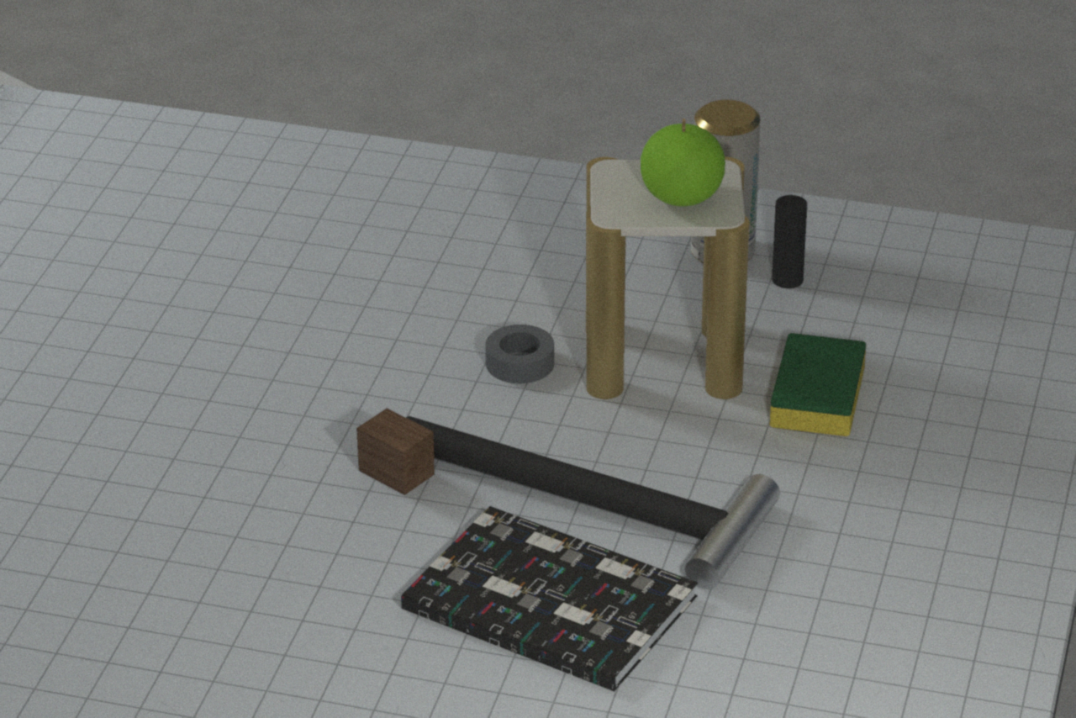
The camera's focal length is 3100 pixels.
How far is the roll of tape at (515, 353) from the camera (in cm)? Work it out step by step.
True size ≈ 5.3 cm
Opposite edges: (486, 353), (554, 353)
Apparent size = 554 - 486 = 68 px
Depth = focal length * true size / apparent size = 3100 * 5.3 / 68 = 241.6 cm
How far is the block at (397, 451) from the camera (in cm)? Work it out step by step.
True size ≈ 6.5 cm
Opposite edges: (357, 431), (434, 471)
Apparent size = sqrt((434 - 357)^2 + (471 - 431)^2) = 87 px
Depth = focal length * true size / apparent size = 3100 * 6.5 / 87 = 231.6 cm
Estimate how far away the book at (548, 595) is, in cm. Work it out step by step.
True size ≈ 17.5 cm
Opposite edges: (441, 554), (660, 638)
Apparent size = sqrt((660 - 441)^2 + (638 - 554)^2) = 235 px
Depth = focal length * true size / apparent size = 3100 * 17.5 / 235 = 230.9 cm
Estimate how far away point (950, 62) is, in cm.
441.6
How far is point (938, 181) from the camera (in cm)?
415.6
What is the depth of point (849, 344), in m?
2.41
